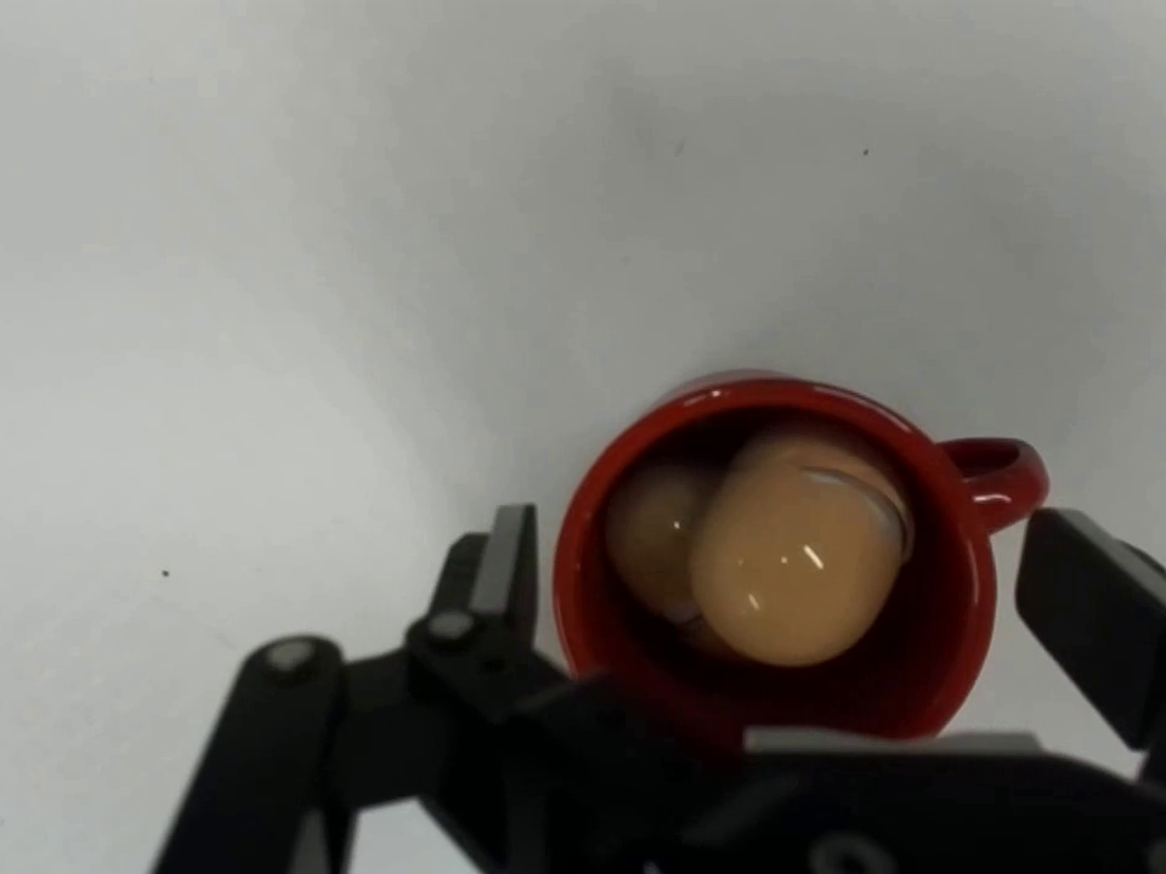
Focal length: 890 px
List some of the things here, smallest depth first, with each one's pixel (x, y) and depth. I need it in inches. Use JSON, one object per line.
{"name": "brown egg", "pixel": [801, 548], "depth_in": 7.1}
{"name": "brown egg", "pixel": [809, 444], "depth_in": 7.4}
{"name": "red mug", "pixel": [923, 656], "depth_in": 7.6}
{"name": "brown egg", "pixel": [651, 518], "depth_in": 8.4}
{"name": "brown egg", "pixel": [696, 634], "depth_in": 8.5}

